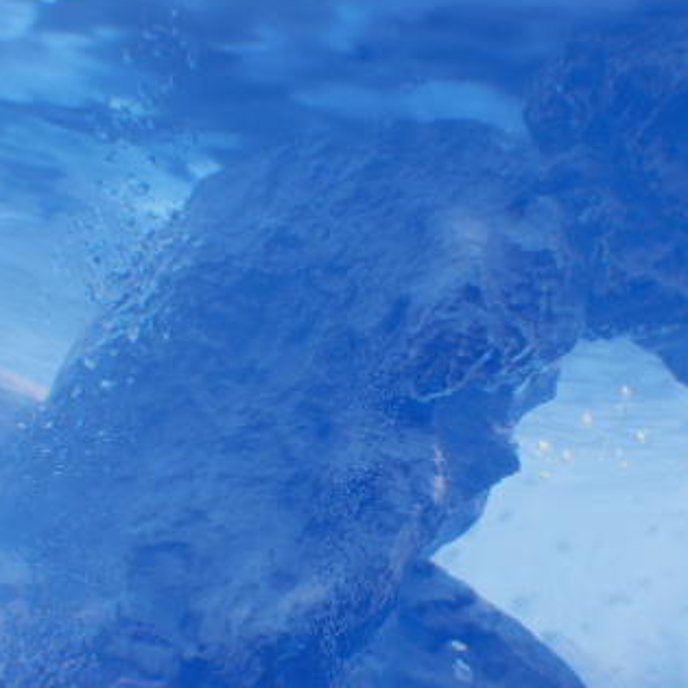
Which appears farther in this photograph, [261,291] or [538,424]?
[538,424]

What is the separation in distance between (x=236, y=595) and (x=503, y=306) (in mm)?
6246

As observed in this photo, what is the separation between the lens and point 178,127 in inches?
529

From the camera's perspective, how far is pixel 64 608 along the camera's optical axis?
1265 cm

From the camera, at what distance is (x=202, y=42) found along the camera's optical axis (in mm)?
11248

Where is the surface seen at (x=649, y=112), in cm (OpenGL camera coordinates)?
(412, 303, -1013)

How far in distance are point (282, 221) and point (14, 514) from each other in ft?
27.3

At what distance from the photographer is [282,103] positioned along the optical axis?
12.4 metres

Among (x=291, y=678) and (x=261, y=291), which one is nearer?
(x=291, y=678)

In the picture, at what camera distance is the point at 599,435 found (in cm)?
3361

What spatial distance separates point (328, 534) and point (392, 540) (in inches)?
43.7

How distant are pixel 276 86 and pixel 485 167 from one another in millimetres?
3648

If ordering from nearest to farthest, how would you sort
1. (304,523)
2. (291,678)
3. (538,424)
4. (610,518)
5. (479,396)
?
(291,678), (304,523), (479,396), (538,424), (610,518)

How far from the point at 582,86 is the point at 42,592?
12832mm

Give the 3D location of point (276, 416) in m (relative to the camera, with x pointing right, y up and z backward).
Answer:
(-1.27, -1.41, -12.79)

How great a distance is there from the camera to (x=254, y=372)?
1325 cm

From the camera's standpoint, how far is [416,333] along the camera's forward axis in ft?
35.6

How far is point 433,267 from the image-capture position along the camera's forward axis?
449 inches

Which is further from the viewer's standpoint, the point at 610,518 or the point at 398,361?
the point at 610,518

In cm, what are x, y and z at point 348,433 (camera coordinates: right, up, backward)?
(6, -162, -1195)

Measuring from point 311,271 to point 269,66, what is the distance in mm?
3311

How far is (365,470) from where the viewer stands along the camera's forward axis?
11294 millimetres

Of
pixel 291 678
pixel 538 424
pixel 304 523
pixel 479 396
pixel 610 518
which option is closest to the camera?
pixel 291 678
